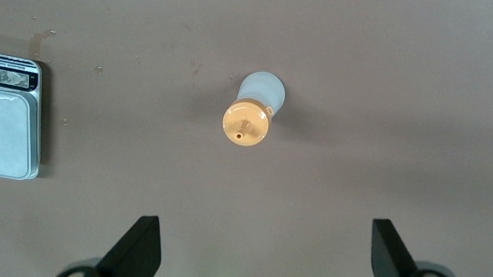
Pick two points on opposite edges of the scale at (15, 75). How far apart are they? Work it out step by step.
Actual size ≈ 19.6 cm
Edges: (16, 58), (16, 179)
Size in pixels = 179 − 58 = 121 px
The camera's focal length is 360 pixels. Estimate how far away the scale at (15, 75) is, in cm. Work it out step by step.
Depth = focal length × actual size ÷ size in pixels = 360 × 19.6 ÷ 121 = 58.3 cm
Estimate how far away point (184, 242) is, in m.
0.635
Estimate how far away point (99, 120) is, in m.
0.587
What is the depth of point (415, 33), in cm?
53.2
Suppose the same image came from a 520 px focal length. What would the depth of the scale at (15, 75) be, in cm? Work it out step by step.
Depth = focal length × actual size ÷ size in pixels = 520 × 19.6 ÷ 121 = 84.2 cm
